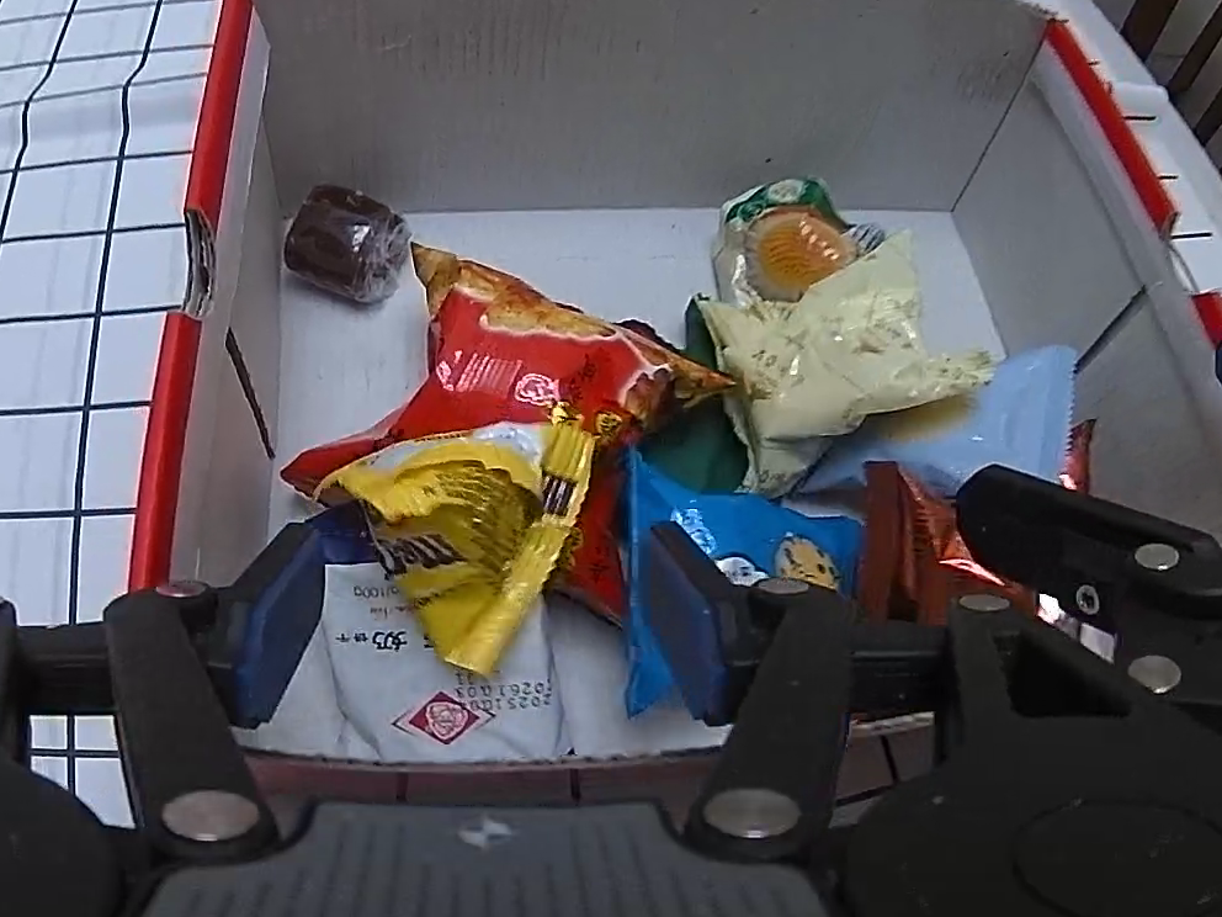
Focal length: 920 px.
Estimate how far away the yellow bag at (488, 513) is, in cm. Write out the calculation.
True size ≈ 5.6 cm
Edge pixels: (398, 584), (590, 435)
Size in the image = √((590 − 398)² + (584 − 435)²) = 243 px
Distance from the camera = focal length × true size ÷ size in the image = 920 × 5.6 ÷ 243 = 21.2 cm
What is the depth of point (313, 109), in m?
0.292
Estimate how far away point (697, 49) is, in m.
0.284
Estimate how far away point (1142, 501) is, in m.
0.232
